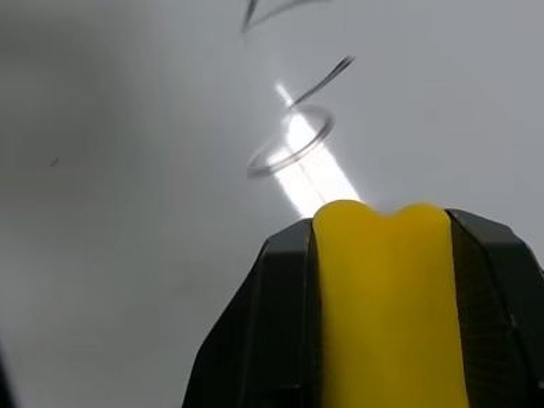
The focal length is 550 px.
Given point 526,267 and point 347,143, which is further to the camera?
point 347,143

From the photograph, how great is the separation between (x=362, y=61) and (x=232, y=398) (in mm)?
102

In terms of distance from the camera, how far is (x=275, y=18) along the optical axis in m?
0.150

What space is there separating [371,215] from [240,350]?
0.129 ft

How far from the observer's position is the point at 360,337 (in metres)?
0.084

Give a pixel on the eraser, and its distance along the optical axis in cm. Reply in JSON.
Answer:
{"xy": [392, 343], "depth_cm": 8.3}

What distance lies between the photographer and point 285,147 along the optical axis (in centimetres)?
13.7

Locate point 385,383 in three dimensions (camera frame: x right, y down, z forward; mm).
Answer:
(17, 26, 80)

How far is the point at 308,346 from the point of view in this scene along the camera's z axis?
6.5 cm

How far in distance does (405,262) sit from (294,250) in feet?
0.068

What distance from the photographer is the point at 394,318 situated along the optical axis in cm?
8.5

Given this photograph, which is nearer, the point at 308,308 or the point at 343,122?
the point at 308,308

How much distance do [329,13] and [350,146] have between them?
4.1cm

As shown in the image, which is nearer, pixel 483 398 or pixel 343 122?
pixel 483 398

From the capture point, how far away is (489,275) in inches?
2.76

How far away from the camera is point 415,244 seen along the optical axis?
0.092m

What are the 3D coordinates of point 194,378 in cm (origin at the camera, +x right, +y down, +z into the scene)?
(-0.9, 2.0, 6.6)

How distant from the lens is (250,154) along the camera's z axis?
0.450 feet
